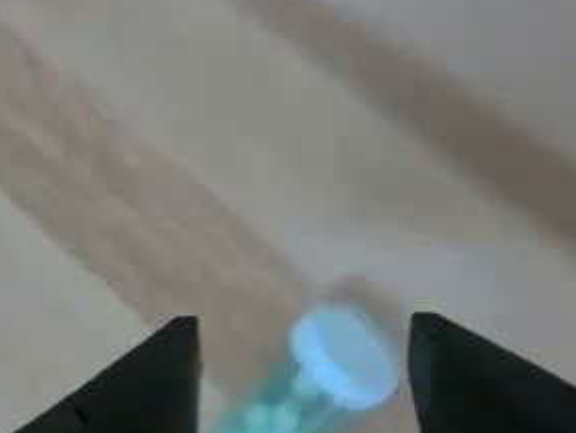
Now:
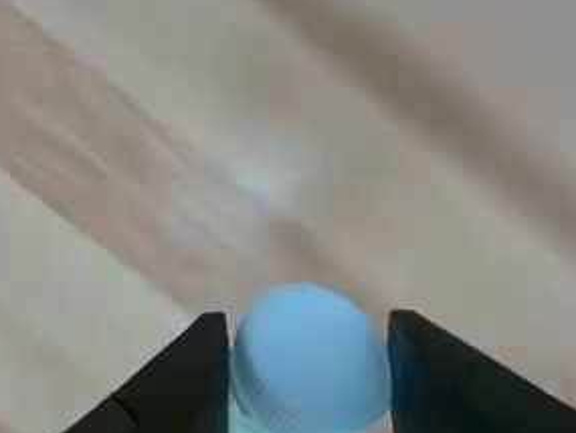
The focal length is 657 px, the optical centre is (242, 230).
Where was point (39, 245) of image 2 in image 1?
[31, 263]
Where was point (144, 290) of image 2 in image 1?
[123, 312]
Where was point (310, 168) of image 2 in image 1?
[275, 176]
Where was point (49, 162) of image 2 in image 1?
[37, 178]
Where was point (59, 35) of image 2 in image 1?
[42, 51]
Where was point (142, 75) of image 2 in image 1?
[113, 85]
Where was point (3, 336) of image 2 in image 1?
[3, 358]
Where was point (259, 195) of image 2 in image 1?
[226, 207]
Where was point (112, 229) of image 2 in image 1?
[92, 246]
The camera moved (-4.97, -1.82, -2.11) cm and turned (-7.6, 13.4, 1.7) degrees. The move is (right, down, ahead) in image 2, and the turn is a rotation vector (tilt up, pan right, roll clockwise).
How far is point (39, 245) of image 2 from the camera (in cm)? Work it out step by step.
In image 1: (31, 263)
Lens distortion: small
Without the rotation = (31, 263) rotated by (7.6, -13.4, -1.7) degrees = (-157, 184)
Disparity in x = -157 - 39 = -196 px
Pixels from centre = -157 - 242 = -399 px
Depth = (focal length * move right - pixels from centre * move ahead) / disparity = (657 * (-4.97) - (-399) * (-2.11)) / (-196) = (-3265.29 - 841.89) / (-196) = -4107.18 / (-196) = 21.0 cm
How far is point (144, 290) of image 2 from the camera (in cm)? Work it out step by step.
In image 1: (123, 312)
Lens distortion: small
Without the rotation = (123, 312) rotated by (7.6, -13.4, -1.7) degrees = (-43, 233)
Disparity in x = -43 - 144 = -187 px
Pixels from centre = -43 - 242 = -285 px
Depth = (focal length * move right - pixels from centre * move ahead) / disparity = (657 * (-4.97) - (-285) * (-2.11)) / (-187) = (-3265.29 - 601.35) / (-187) = -3866.64 / (-187) = 20.7 cm
